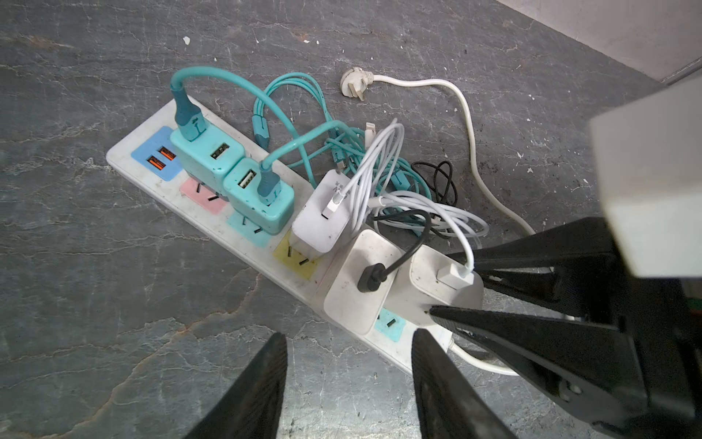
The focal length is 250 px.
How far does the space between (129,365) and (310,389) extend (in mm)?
127

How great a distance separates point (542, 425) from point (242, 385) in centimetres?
31.2

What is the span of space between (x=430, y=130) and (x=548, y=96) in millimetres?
271

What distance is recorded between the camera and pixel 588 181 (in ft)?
1.24

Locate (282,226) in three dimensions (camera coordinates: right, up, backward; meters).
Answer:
(-0.051, -0.013, -0.181)

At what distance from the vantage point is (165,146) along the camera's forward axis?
191 mm

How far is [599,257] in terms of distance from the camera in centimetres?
10.7

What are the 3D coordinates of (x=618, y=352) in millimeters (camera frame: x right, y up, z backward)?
(91, -46, -83)

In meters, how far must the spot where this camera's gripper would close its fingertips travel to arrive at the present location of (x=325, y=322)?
0.13

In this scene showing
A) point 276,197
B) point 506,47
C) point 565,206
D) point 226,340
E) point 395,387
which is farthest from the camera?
point 506,47

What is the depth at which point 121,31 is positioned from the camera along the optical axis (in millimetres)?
242

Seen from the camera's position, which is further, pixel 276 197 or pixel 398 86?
pixel 398 86

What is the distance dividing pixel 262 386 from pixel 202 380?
0.15 m

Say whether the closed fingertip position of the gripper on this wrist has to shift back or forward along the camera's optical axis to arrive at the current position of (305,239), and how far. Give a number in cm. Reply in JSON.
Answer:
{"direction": "forward", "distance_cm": 5.3}

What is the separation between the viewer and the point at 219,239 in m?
0.18

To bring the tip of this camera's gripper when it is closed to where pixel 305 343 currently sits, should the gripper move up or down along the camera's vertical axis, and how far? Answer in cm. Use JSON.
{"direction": "down", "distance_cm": 5.4}

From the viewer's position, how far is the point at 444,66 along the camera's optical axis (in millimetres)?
366

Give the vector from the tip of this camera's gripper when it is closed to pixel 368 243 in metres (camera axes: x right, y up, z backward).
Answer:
(0.011, 0.031, -0.054)

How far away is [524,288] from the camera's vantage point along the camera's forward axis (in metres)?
0.15

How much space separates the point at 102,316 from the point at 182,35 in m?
0.26

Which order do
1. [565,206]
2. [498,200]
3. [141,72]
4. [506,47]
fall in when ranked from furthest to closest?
[506,47] > [565,206] > [498,200] > [141,72]

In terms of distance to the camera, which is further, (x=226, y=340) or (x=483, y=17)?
(x=483, y=17)

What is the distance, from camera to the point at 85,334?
0.17 metres

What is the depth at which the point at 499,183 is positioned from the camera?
322mm

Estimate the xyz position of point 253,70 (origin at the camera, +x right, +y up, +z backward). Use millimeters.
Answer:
(-107, 142, -271)

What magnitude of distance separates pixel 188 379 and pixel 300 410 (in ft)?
0.28

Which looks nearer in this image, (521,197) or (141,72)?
(141,72)
